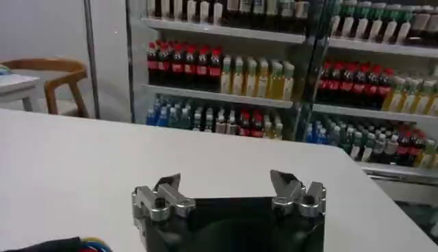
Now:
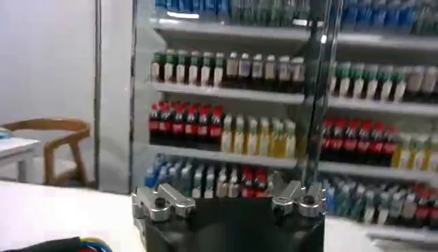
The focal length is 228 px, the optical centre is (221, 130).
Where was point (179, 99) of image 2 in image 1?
[177, 38]
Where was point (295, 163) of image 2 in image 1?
[292, 104]
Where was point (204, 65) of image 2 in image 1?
[203, 0]
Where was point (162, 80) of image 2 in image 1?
[159, 16]
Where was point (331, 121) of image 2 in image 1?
[330, 63]
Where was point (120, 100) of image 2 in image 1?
[115, 39]
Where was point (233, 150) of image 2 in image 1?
[232, 92]
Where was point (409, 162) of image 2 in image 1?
[399, 105]
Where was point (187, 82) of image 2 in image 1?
[185, 19]
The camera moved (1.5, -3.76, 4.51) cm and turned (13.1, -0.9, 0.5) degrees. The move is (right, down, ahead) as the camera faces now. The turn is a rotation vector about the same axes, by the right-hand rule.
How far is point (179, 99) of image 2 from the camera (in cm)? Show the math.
Match in image 1: (177, 38)
Lens distortion: small
Corrected for the turn = (177, 38) rotated by (-13.1, 0.9, -0.5) degrees = (183, 95)
Shift in x = 183 - 179 = 4 px, too small to triangulate
Depth by eye ~ 161.7 cm
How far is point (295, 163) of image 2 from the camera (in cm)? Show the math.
Match in image 1: (292, 104)
Lens distortion: small
Corrected for the turn = (292, 104) rotated by (-13.1, 0.9, -0.5) degrees = (296, 156)
Shift in y = 156 - 163 = -7 px, too small to triangulate
Depth by eye ~ 126.2 cm
